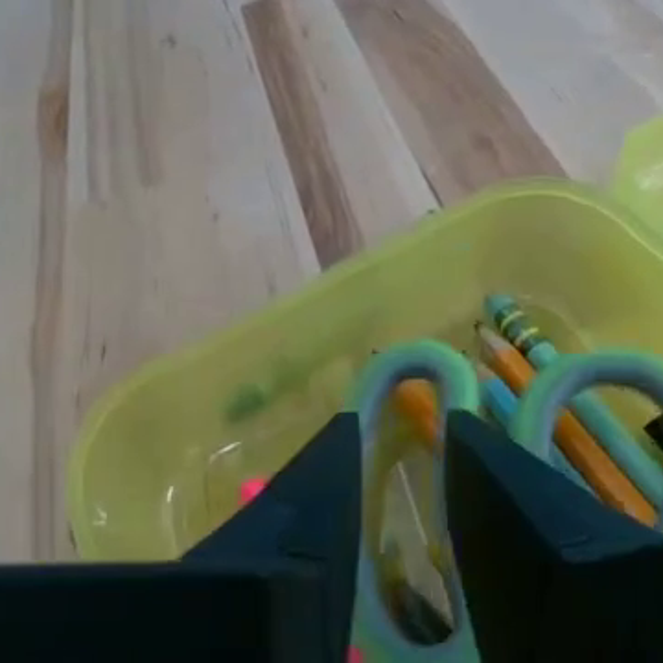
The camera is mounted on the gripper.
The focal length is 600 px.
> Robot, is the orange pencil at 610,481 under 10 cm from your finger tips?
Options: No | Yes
Yes
